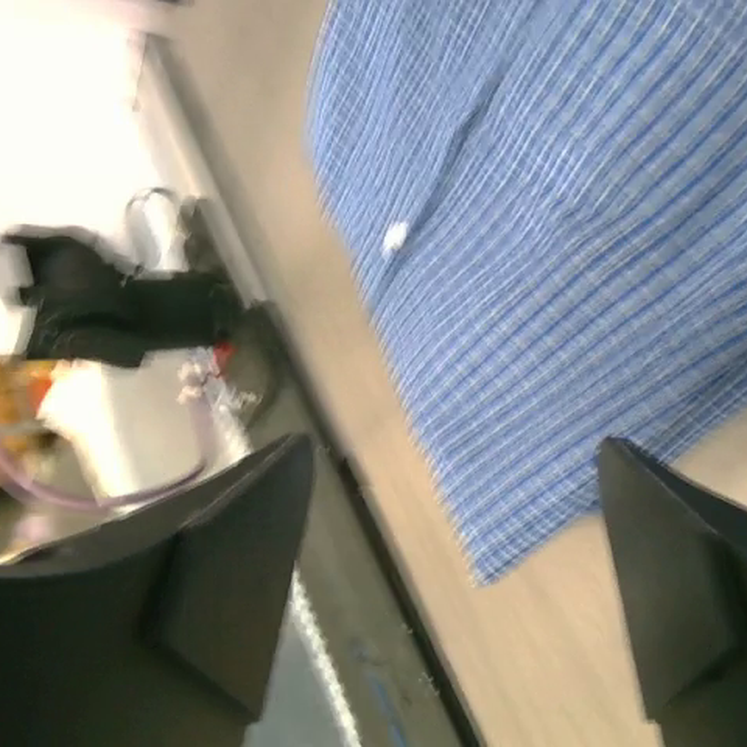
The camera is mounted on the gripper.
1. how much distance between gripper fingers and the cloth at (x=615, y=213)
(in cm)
9.3 centimeters
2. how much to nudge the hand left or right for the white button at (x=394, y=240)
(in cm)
left by 2.9 centimeters
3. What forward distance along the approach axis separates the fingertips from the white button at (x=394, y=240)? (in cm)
14.0 centimeters
